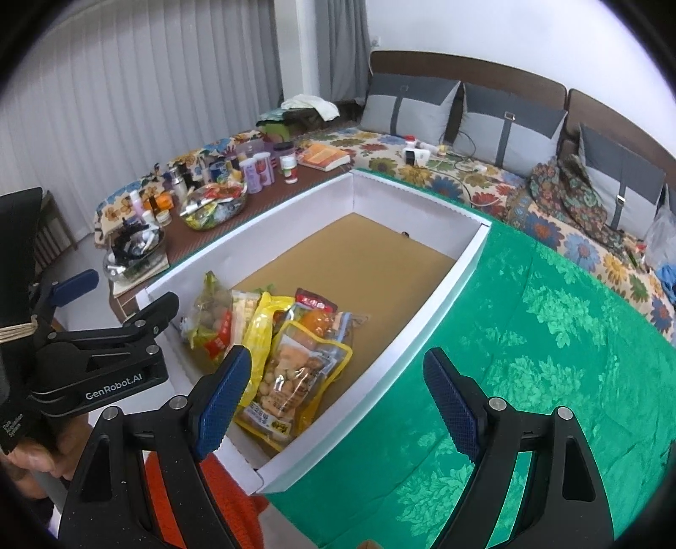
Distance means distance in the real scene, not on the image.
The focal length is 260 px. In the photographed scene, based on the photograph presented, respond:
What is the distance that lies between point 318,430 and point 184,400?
153 mm

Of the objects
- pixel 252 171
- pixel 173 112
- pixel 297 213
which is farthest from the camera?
pixel 173 112

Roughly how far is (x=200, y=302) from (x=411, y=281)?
13.79 inches

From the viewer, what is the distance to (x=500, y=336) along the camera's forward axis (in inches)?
13.44

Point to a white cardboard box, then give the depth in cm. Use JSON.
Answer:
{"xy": [439, 295], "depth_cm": 28.7}

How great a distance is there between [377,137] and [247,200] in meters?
0.89

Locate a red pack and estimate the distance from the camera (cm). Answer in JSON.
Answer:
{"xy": [314, 304], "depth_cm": 36.3}

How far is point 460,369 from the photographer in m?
0.31

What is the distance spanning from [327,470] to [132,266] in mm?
715

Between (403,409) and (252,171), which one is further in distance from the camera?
(252,171)

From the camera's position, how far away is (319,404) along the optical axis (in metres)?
0.30

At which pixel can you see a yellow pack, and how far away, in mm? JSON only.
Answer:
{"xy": [262, 333], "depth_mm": 332}

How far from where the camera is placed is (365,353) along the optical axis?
0.35 meters

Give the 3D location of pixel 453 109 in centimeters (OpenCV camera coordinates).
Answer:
(66.4, -95.7, 112.1)

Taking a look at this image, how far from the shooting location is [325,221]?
0.56 m

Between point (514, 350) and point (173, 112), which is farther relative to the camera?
point (173, 112)

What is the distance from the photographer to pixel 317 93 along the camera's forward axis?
152.0 cm

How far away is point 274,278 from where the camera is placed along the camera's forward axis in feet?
1.53

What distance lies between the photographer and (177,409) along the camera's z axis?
2.73 inches

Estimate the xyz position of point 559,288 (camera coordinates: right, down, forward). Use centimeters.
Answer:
(46.6, 1.6, 39.3)

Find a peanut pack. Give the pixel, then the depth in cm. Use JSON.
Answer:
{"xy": [295, 375], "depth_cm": 30.3}
